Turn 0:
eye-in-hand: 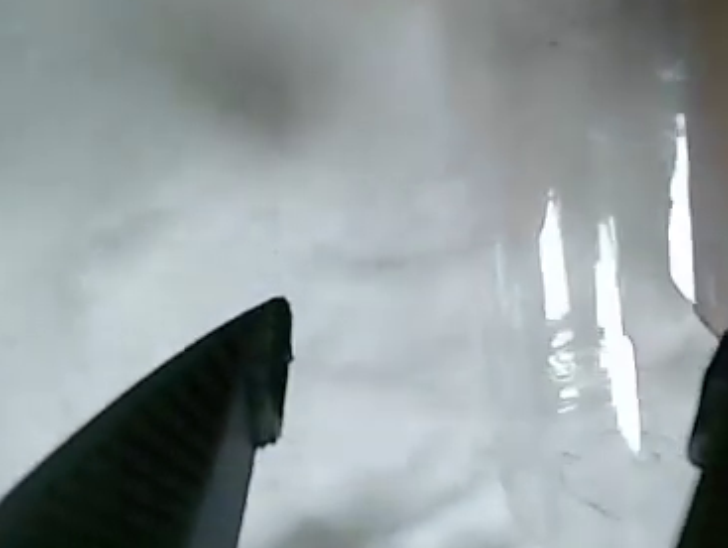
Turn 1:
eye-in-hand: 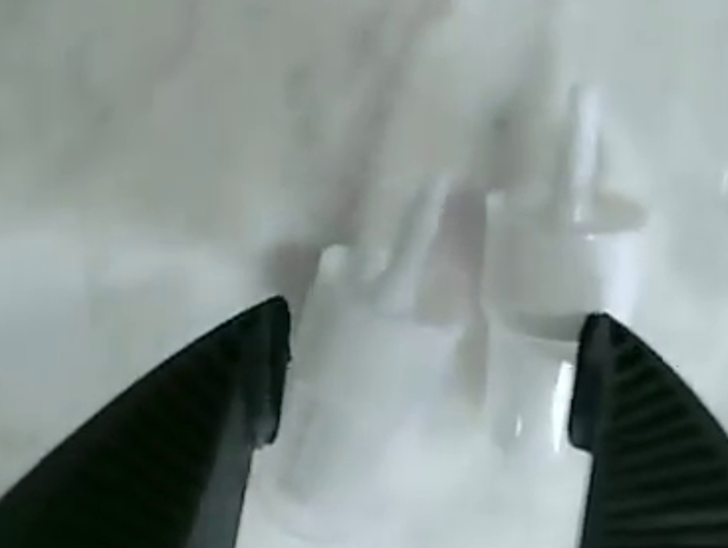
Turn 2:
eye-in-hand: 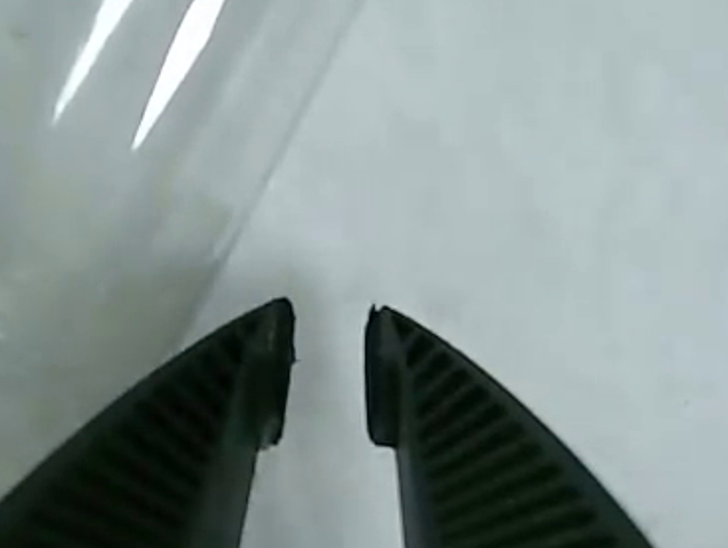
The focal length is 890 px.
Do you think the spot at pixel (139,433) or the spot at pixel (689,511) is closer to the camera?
spot at pixel (139,433)

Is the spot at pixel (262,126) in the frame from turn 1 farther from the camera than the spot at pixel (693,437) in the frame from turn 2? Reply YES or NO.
NO

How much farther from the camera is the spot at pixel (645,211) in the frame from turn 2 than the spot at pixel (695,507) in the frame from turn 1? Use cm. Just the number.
5.6

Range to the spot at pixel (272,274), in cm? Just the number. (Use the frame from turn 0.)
15.2

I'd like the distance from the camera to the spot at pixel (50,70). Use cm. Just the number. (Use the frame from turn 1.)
13.0

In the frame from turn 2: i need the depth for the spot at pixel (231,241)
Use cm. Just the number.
14.0

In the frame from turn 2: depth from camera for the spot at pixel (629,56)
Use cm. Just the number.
14.7

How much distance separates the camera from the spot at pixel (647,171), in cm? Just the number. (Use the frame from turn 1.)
13.8

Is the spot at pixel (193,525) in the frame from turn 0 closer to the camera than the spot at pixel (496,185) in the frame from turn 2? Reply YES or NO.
YES

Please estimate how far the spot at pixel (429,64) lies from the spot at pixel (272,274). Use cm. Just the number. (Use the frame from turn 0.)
4.4

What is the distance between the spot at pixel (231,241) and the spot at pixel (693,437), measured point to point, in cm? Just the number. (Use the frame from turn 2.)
8.6

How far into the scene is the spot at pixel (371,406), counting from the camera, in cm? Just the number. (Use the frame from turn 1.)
15.1

